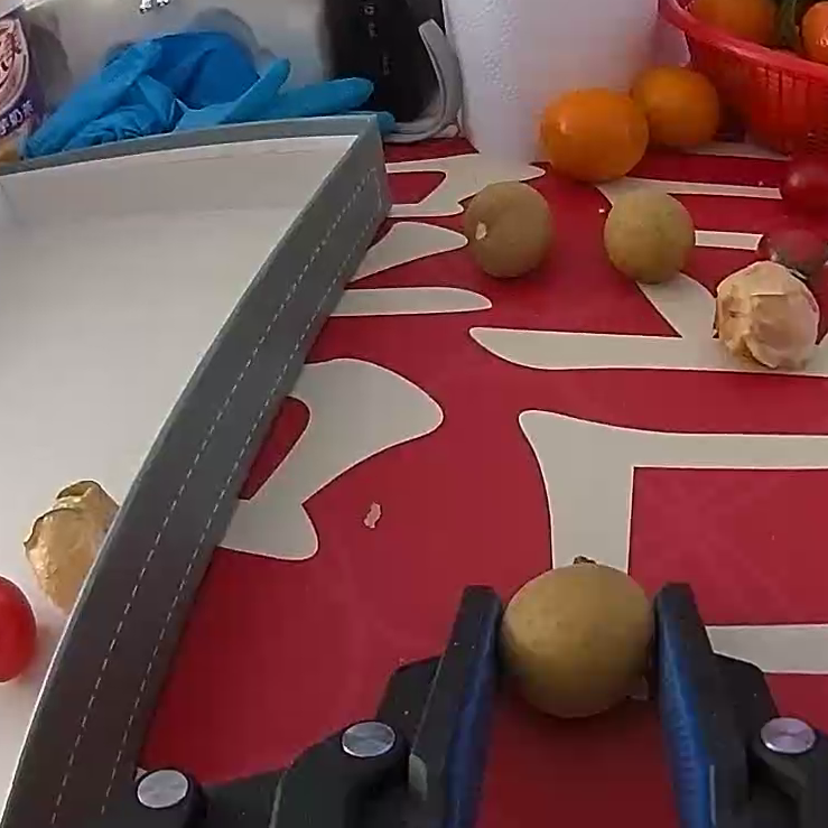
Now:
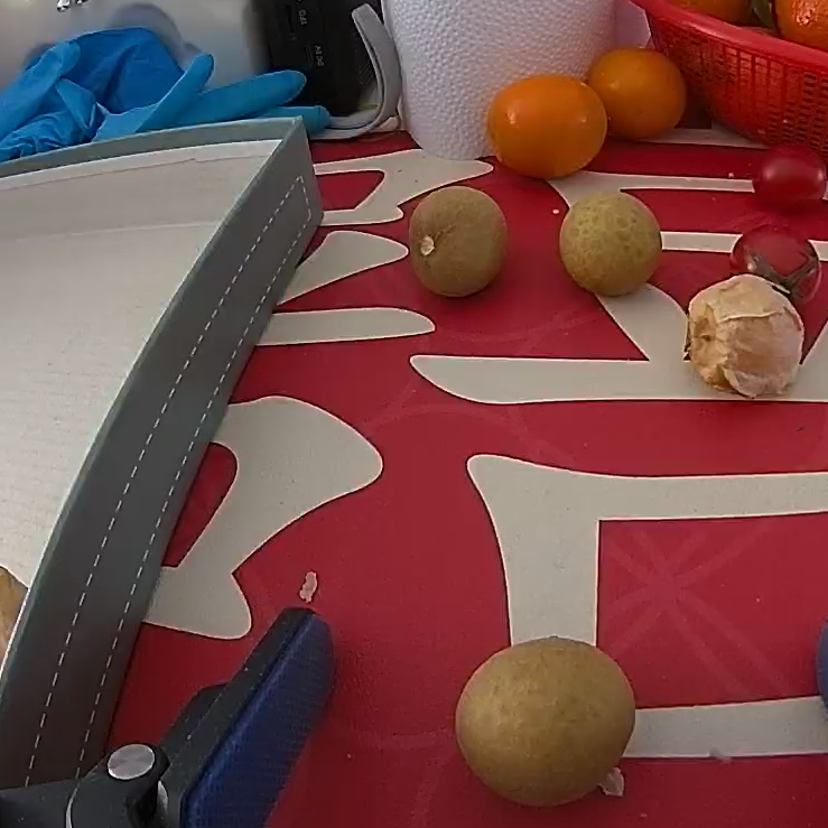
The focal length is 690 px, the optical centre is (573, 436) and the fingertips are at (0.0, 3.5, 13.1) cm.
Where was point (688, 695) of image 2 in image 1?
[708, 616]
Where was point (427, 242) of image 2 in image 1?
[481, 228]
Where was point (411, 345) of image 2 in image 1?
[470, 319]
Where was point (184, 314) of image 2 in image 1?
[266, 287]
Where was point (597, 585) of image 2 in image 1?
[630, 520]
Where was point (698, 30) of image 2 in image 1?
[731, 51]
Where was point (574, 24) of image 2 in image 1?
[620, 43]
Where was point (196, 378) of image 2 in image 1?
[277, 341]
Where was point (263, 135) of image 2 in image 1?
[340, 130]
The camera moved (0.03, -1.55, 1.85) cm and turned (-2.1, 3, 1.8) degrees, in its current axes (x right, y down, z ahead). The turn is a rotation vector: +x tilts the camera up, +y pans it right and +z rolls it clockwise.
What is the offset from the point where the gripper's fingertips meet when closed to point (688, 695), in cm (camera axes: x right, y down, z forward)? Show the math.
In image 1: (708, 616)
Lens distortion: too large to triangulate
Depth ≈ 11.2 cm
Right of the camera ≈ 2.0 cm
Down from the camera ≈ 4.5 cm
Offset = (right, down, depth) − fingertips = (2.0, 4.5, 11.2) − (0.0, 3.5, 13.1) = (2.0, 1.0, -1.9) cm
Would closing now pinch that exact spot? yes
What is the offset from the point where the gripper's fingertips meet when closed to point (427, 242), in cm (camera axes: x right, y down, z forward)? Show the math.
In image 1: (481, 228)
Lens distortion: small
With the camera's turn undone = (481, 228) rotated by (2.1, -3, -1.8) degrees = (436, 202)
Disparity in y = 202 − 242 = -40 px
Pixels from centre = 202 − 436 = -234 px
Depth = (focal length × move down − pixels from centre × move ahead) ÷ disparity = (690 × (-1.55) − (-234) × 1.85) ÷ (-40) = (-1069.5 − (-432.9)) ÷ (-40) = -636.6 ÷ (-40) = 15.9 cm
Right of the camera ≈ -3.5 cm
Down from the camera ≈ -4.7 cm
Offset = (right, down, depth) − fingertips = (-3.5, -4.7, 15.9) − (0.0, 3.5, 13.1) = (-3.5, -8.2, 2.8) cm
Would closing now pinch that exact spot? no
